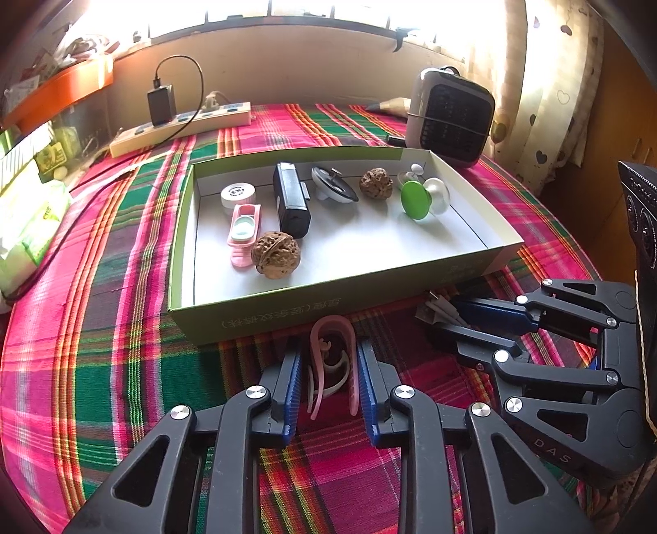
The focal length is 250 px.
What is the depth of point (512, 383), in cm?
8.2
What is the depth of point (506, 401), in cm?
7.3
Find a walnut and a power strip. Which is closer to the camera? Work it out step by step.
Walnut: at (274, 253), depth ~ 13.5 cm
Power strip: at (229, 116), depth ~ 30.8 cm
Compare the depths: 13.5 < 30.8
Closer to the camera: walnut
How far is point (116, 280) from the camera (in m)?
0.14
